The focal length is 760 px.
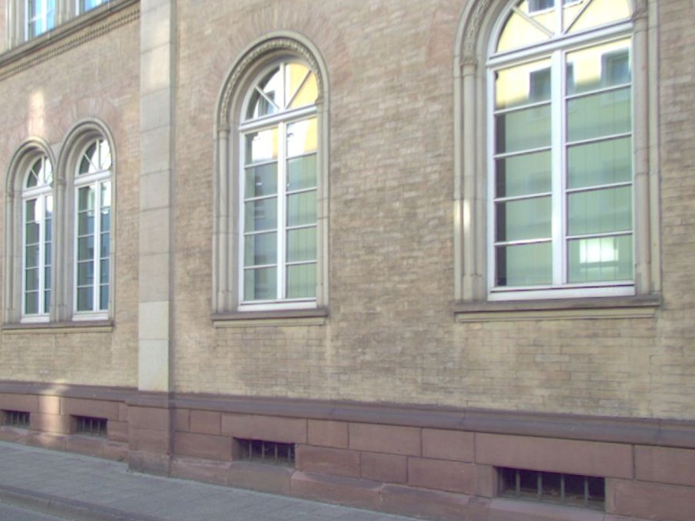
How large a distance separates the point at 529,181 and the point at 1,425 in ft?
27.6

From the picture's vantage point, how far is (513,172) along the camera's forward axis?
7312 mm

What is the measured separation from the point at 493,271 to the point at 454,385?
3.28ft

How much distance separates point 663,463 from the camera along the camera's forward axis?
18.6ft

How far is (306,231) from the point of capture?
8495mm

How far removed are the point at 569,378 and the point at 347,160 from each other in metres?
2.77

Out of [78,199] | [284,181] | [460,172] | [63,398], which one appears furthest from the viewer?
[78,199]

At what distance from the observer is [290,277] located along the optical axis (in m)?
8.11

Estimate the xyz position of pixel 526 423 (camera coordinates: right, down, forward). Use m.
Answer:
(1.38, 1.26, 6.28)

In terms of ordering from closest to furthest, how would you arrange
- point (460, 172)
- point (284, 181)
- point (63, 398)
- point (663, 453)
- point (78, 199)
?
point (663, 453)
point (460, 172)
point (284, 181)
point (63, 398)
point (78, 199)

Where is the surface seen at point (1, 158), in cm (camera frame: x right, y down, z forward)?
(-546, -160, 1153)

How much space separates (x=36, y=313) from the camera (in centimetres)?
1158

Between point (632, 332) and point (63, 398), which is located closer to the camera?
point (632, 332)

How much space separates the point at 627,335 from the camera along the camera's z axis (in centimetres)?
599

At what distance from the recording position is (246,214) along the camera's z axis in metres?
8.52

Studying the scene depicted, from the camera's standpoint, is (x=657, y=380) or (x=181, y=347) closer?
(x=657, y=380)

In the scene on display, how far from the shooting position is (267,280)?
878 cm

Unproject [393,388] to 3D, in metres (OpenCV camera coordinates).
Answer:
(0.40, 1.12, 7.00)

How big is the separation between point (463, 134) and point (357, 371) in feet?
7.31

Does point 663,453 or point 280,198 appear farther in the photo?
point 280,198

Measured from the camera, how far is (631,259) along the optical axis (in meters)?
6.65

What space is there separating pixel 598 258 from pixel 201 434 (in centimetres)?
426

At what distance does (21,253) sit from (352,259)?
6.56 meters
